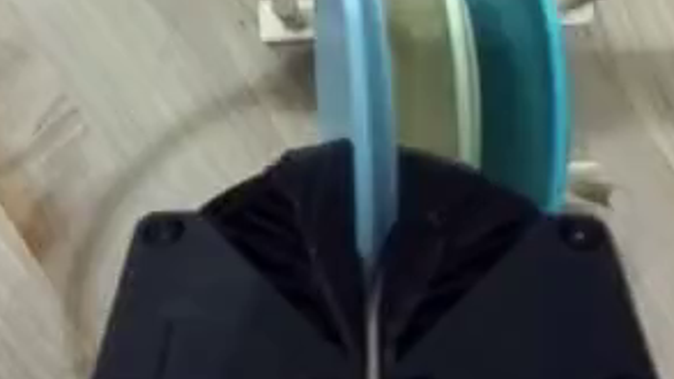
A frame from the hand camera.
Give me the direct distance from the teal plate at (514, 51) to the pale blue plate at (369, 86). Report lengths in cm. Format: JSON Answer: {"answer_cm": 8.1}
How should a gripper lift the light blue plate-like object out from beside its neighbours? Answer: Grip its rim and lift straight up.
Tell which is farther away: pixel (592, 83) or pixel (192, 370). Format: JSON Answer: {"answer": "pixel (592, 83)"}
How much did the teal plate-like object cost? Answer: The photo can't tell us its price.
Of the pale blue plate at (369, 86) and the teal plate at (514, 51), which lies nearer to the camera? Format: JSON Answer: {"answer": "pale blue plate"}
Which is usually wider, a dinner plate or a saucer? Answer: A dinner plate.
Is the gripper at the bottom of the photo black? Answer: Yes, it's black.
